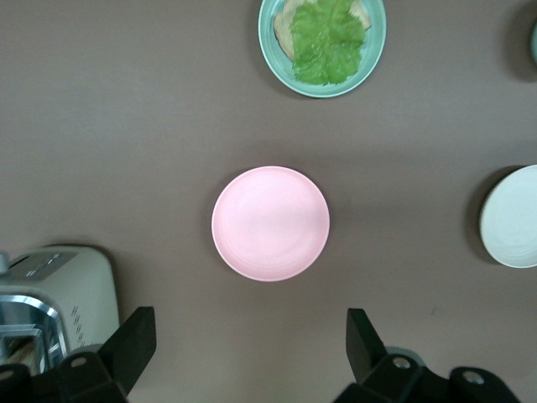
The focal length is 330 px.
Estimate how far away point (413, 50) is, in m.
0.538
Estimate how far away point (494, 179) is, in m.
0.600
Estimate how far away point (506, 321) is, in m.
0.668
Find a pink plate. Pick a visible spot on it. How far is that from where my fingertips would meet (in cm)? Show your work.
Where the fingertips would meet: pixel (250, 328), depth ≈ 16.4 cm
Pink plate: pixel (271, 217), depth ≈ 56.8 cm
Forward = object depth - fingertip depth = 56.8 - 16.4 = 40.4 cm
Right of the fingertips ≈ 1.1 cm
Down from the fingertips ≈ -4.0 cm
Distance = √(forward² + right² + down²) = √(40.4² + 1.1² + (-4.0)²) = 40.6 cm
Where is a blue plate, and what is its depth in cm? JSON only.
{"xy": [278, 62], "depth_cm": 50.9}
